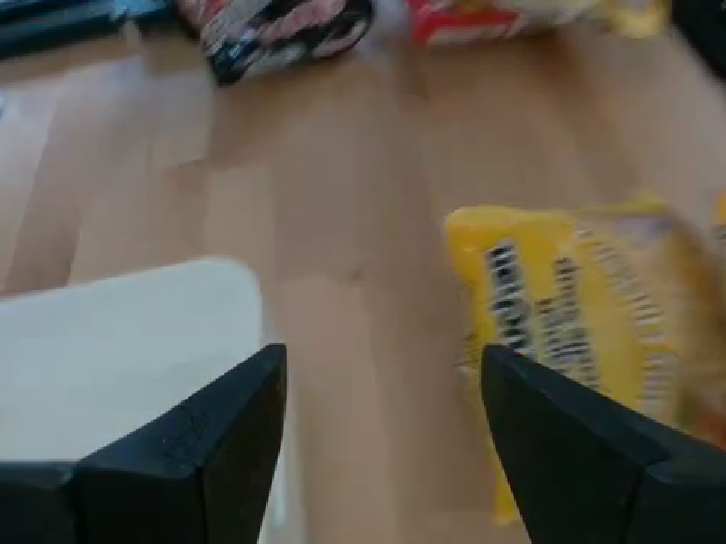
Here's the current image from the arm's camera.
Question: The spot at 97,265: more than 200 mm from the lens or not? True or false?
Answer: true

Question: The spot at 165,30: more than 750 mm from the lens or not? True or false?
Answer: false

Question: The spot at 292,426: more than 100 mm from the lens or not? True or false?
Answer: true

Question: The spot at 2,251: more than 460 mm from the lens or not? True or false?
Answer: false

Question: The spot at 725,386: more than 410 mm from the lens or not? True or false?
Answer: false

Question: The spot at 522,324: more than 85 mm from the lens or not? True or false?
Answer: true

